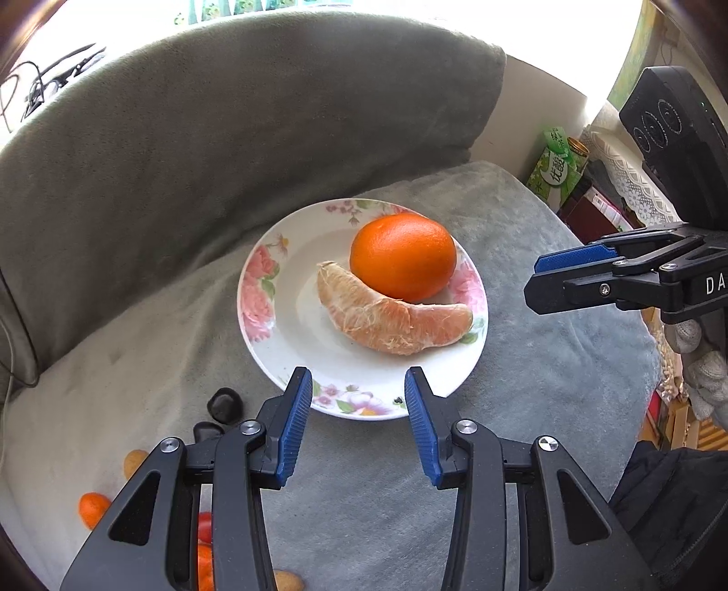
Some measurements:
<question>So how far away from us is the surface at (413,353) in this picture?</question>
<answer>19.3 centimetres</answer>
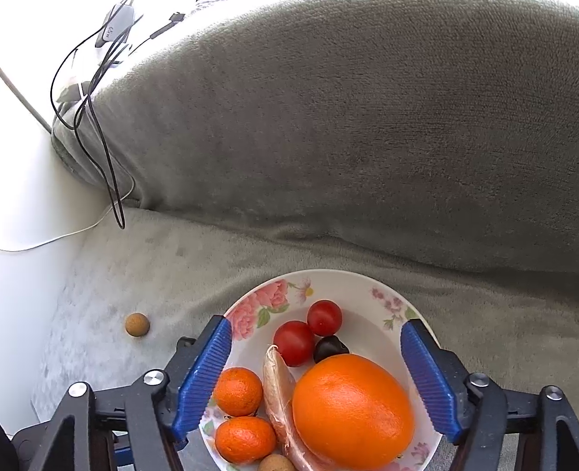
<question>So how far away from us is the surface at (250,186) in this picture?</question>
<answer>24.4 centimetres</answer>
